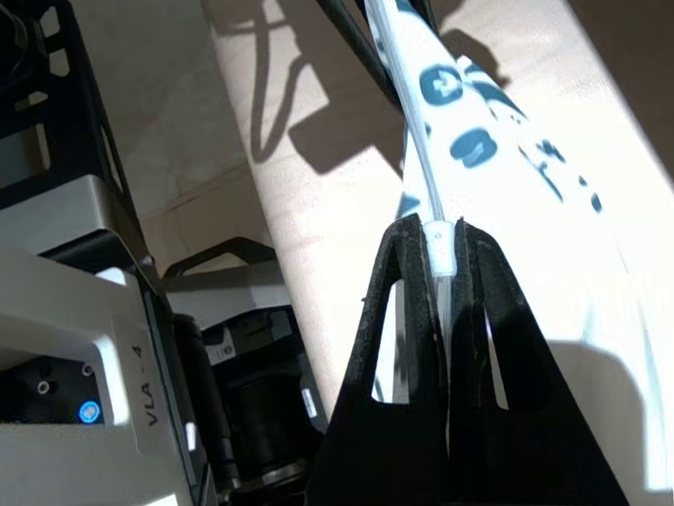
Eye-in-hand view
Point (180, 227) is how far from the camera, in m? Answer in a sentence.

Point (180, 227) is at a depth of 1.316 m.

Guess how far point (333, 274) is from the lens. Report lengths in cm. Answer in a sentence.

The z-distance from the camera to point (333, 274) is 30.4 cm.

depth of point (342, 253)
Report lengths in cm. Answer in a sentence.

In this image, the depth of point (342, 253) is roughly 30.6 cm.

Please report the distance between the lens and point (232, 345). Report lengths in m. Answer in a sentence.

The distance between the lens and point (232, 345) is 0.930 m.

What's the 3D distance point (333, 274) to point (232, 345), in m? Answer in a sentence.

Between point (333, 274) and point (232, 345), the distance is 0.662 m.

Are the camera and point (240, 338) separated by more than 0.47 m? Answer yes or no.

yes

